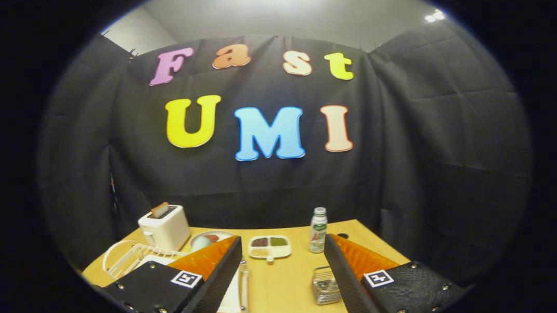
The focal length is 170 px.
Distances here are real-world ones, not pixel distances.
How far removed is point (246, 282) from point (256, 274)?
5.4 cm

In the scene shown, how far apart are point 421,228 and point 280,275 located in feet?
2.618

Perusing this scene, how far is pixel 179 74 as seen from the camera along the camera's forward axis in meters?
0.840

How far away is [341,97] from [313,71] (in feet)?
0.887

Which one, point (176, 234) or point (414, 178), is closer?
point (176, 234)

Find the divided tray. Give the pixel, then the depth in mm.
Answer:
(269,246), 543 mm

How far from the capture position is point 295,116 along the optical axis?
93.4 cm

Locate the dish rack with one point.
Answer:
[129,255]

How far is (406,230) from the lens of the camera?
69.1 cm

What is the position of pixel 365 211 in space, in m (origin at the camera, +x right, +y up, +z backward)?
(0.565, -0.400, -0.952)

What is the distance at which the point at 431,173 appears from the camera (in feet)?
2.001

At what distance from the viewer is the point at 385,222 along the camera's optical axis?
845 mm

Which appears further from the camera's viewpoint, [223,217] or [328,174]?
[328,174]

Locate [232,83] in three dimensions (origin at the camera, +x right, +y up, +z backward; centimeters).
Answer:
(-27.0, 49.6, -89.4)

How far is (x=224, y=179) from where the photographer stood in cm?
84.3

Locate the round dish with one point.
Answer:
[209,236]

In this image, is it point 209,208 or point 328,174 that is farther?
point 328,174

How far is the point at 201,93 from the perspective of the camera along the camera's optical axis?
2.818 feet

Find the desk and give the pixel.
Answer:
[282,299]

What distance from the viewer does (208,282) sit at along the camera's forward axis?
0.060 meters

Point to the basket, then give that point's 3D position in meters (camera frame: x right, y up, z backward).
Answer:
(325, 284), at (0.107, -0.343, -0.278)

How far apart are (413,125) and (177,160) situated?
1346mm
